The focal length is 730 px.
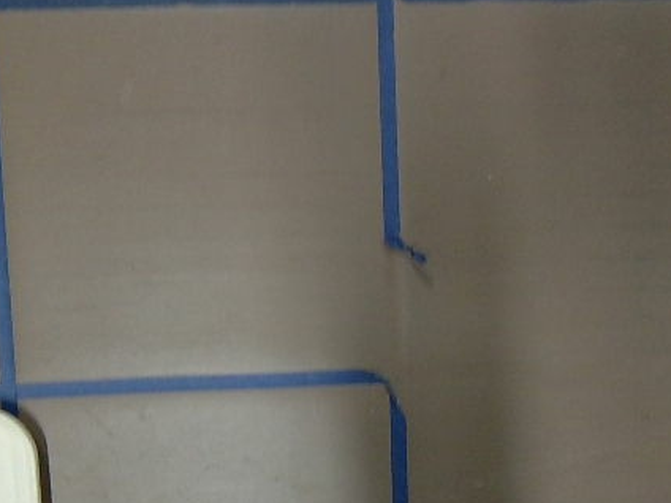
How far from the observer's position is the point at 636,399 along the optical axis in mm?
459

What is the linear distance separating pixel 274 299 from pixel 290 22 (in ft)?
0.554

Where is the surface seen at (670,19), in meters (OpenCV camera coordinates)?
(0.208, -0.144, 0.454)

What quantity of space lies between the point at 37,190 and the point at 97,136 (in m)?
0.049

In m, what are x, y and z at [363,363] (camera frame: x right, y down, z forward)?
(0.017, 0.070, 0.458)

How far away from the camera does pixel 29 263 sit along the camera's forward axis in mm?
457

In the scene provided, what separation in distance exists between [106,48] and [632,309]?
36.2 cm

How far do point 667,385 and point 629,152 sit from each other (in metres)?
0.150

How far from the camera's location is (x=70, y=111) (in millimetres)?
454

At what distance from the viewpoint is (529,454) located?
45.9cm

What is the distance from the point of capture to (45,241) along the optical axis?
45.6 cm

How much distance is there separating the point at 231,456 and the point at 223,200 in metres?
0.160

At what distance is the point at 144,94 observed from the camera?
45.4 cm

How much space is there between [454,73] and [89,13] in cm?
22.3

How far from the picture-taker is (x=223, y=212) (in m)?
0.456

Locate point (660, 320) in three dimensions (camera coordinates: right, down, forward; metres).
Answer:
(0.207, 0.044, 0.457)

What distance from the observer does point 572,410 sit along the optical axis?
45.9 centimetres

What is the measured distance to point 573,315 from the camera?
45.7cm
